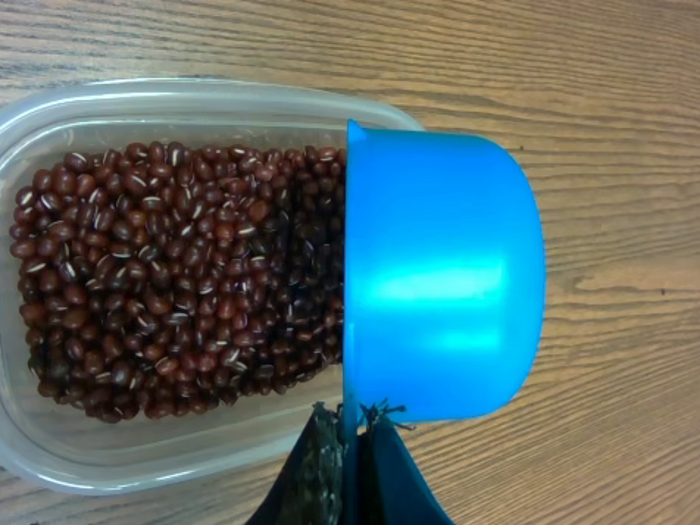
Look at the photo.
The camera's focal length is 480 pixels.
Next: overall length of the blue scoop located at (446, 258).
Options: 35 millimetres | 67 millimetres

67 millimetres

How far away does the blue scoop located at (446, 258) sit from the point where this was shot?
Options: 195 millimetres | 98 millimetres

98 millimetres

